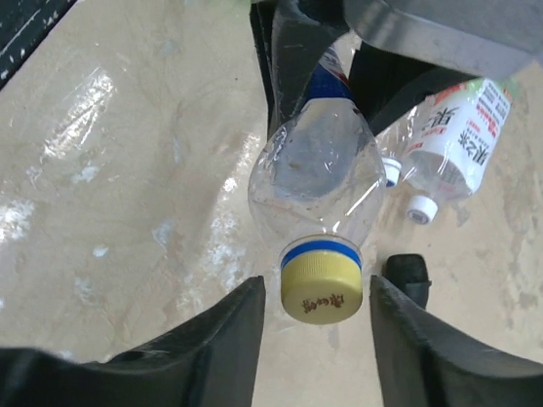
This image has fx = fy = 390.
Operator: Edge to edge, how wide is the yellow cap at pixel (321, 281)? Use centimeters.
Robot: 2.8
Operator: What is the distance between the camera and the white cap at pixel (422, 208)? Use centimeters.
Robot: 39.4
Operator: Can I get the width of the white cap at pixel (422, 208)? Use centimeters.
Robot: 2.8
